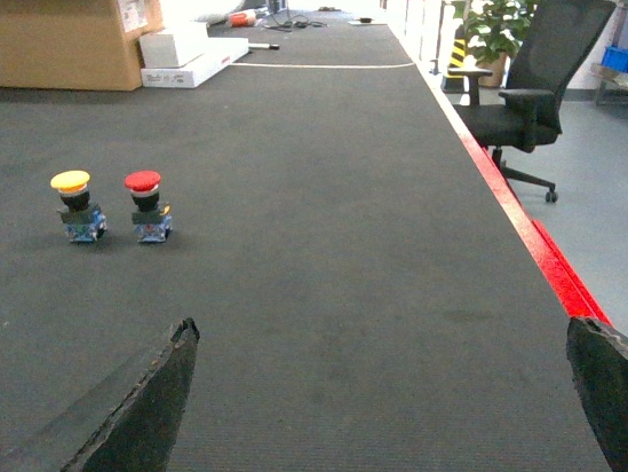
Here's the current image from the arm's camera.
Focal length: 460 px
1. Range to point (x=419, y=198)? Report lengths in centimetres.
approximately 65.4 cm
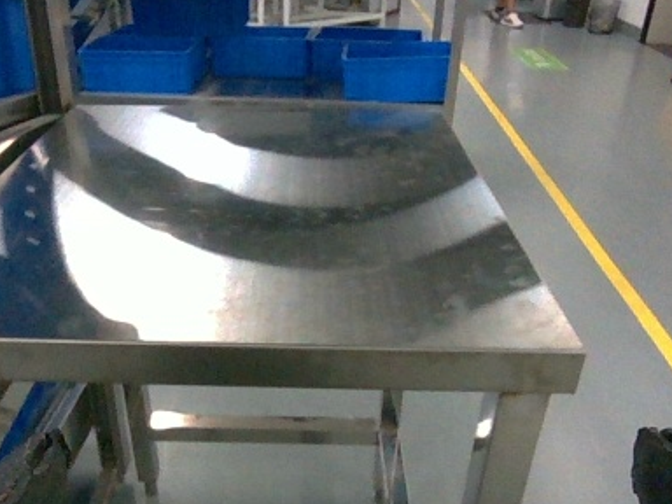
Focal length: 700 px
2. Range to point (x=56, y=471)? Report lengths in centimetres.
approximately 9.0 cm
